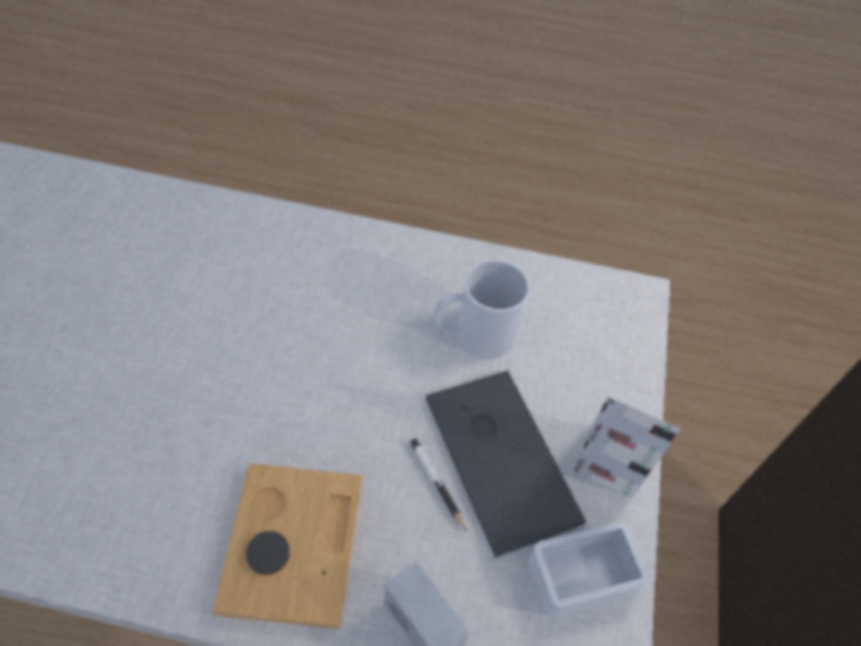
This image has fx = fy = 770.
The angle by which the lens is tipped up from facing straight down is 36 degrees.
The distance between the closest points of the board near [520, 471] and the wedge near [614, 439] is 1.6 centimetres.
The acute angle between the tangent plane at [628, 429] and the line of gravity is 0 degrees.
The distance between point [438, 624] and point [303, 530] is 18.8 centimetres.
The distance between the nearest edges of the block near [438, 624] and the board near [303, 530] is 4.2 centimetres.
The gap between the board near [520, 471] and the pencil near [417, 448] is 1.6 centimetres.
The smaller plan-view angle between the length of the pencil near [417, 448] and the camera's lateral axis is 61 degrees.
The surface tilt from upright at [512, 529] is 90 degrees.
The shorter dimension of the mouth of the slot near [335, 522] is 2.6 centimetres.
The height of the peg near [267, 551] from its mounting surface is 0.7 centimetres.
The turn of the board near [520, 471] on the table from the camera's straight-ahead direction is 26 degrees.
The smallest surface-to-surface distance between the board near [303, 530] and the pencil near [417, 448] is 7.1 centimetres.
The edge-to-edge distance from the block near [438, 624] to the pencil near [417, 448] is 8.0 centimetres.
